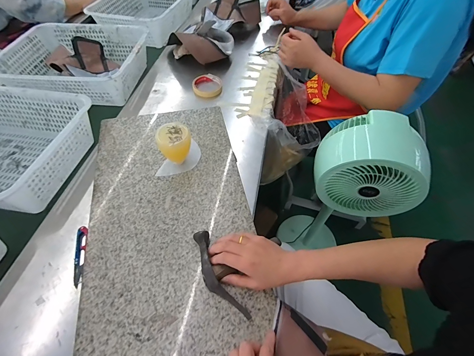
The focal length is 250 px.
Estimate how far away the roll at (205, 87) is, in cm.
73.9
